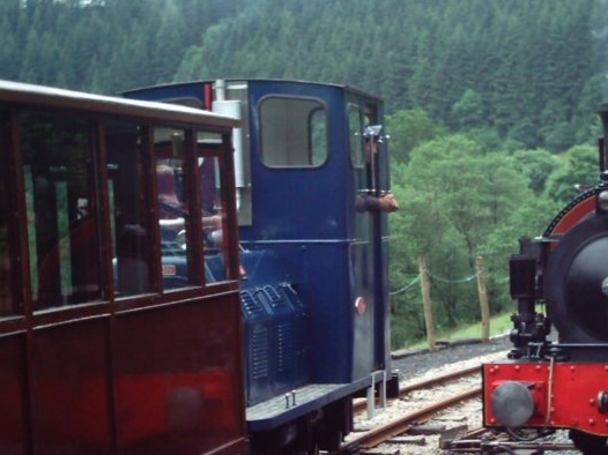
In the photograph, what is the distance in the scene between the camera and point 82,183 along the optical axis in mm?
6487

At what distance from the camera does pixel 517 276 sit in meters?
10.6

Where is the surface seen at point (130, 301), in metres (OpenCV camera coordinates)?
(-0.83, 0.36, 6.87)

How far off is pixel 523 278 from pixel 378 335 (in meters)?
1.25

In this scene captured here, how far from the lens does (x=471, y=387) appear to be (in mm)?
14959

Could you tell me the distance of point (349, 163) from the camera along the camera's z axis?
10.1 meters

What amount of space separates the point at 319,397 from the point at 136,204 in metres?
3.09

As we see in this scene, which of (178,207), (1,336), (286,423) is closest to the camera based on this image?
(1,336)

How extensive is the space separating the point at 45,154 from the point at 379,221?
5.03m

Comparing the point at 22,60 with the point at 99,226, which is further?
the point at 22,60

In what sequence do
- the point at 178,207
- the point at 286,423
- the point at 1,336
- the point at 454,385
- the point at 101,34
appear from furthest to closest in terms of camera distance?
1. the point at 101,34
2. the point at 454,385
3. the point at 286,423
4. the point at 178,207
5. the point at 1,336

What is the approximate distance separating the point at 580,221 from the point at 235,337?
3.25m

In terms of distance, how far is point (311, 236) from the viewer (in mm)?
10154

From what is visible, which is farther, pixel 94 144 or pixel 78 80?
pixel 78 80

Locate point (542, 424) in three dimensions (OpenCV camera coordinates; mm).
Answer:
(1673, 1384, 9830)

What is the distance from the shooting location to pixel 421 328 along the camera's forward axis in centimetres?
3874

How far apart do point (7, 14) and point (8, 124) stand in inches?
2521

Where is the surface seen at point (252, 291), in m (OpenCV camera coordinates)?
(-0.35, 0.44, 9.68)

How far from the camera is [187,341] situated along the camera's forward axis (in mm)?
7579

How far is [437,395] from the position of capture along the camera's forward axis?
14.3 metres

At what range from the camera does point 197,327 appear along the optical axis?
770 centimetres

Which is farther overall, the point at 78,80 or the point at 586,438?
the point at 78,80

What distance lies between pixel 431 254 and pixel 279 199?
3108 centimetres
